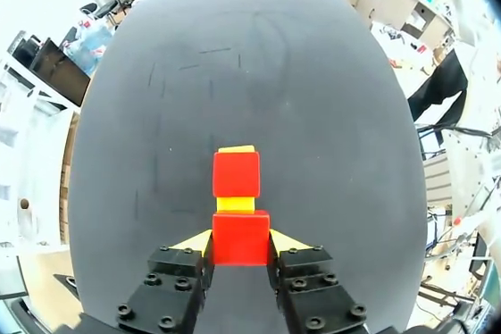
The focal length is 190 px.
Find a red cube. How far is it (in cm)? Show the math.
Location: (240, 235)
Endpoints: (212, 238), (268, 238)
Size in pixels = 268 − 212 = 56 px
True size ≈ 3.1 cm
Depth = focal length × true size ÷ size in pixels = 190 × 3.1 ÷ 56 = 10.5 cm
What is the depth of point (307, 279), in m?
0.066
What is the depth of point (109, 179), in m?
0.251
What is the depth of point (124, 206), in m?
0.240
